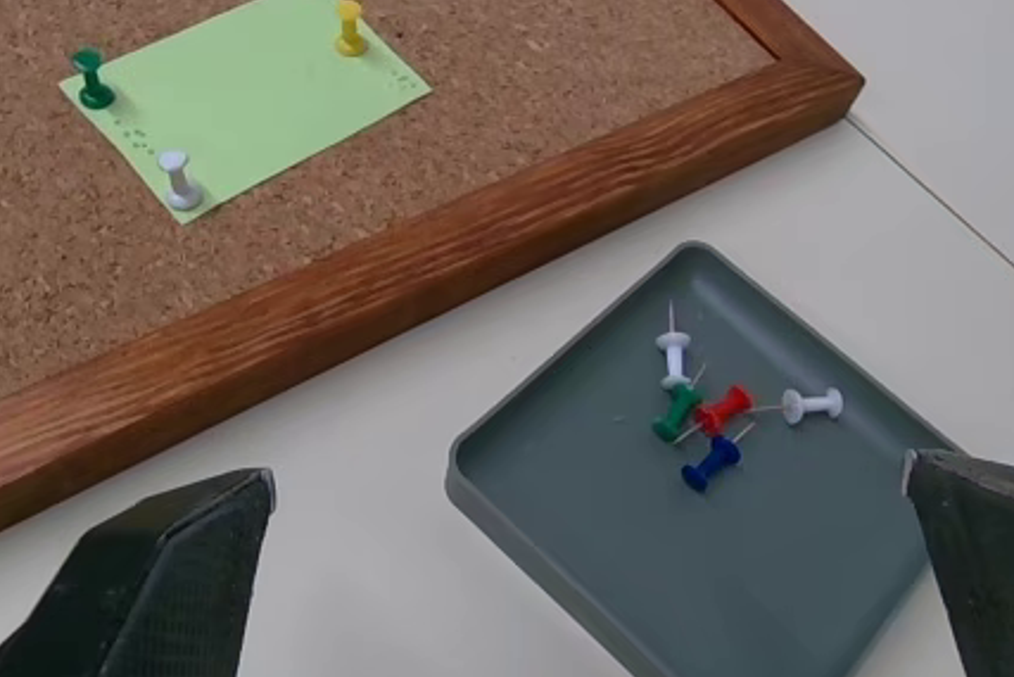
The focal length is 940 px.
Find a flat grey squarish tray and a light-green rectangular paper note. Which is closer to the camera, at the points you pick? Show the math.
Flat grey squarish tray: at (801, 621), depth ≈ 19.6 cm
Light-green rectangular paper note: at (243, 91), depth ≈ 22.8 cm
Comparison: 19.6 < 22.8
Answer: flat grey squarish tray
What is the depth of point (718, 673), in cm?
18.7
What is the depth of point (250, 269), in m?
0.203
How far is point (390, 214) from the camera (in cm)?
21.7
